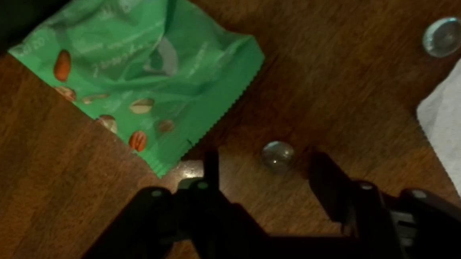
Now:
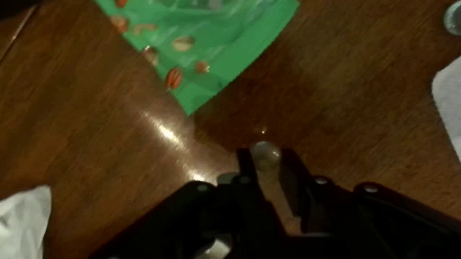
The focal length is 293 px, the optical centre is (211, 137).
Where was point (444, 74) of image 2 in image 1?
[429, 100]
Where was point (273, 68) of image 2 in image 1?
[247, 114]
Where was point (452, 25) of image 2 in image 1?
[431, 47]
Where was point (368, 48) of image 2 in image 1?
[346, 81]
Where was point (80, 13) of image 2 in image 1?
[20, 83]
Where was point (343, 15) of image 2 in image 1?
[314, 49]
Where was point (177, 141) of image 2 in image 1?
hidden
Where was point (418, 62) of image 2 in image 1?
[400, 88]
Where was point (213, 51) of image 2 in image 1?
[178, 108]
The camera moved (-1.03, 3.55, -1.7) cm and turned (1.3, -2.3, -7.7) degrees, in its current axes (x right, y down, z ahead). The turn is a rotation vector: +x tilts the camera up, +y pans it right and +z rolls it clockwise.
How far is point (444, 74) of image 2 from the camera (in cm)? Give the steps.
In image 1: (429, 100)
Lens distortion: small
With the camera's turn undone = (429, 100) rotated by (-1.3, 2.3, 7.7) degrees = (450, 137)
Parallax in y = 137 - 74 = 63 px
Pixels from centre = 137 - 137 = 0 px
Depth = (focal length * move down - pixels from centre * move ahead) / parallax = (293 * 3.55 - 0 * (-1.7)) / 63 = (1040.15 - 0) / 63 = 1040.15 / 63 = 16.5 cm
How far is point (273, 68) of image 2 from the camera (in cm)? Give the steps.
In image 1: (247, 114)
Lens distortion: small
With the camera's turn undone = (247, 114) rotated by (-1.3, 2.3, 7.7) degrees = (261, 126)
Parallax in y = 126 - 68 = 58 px
Pixels from centre = 126 - 137 = -11 px
Depth = (focal length * move down - pixels from centre * move ahead) / parallax = (293 * 3.55 - (-11) * (-1.7)) / 58 = (1040.15 - 18.7) / 58 = 1021.45 / 58 = 17.6 cm
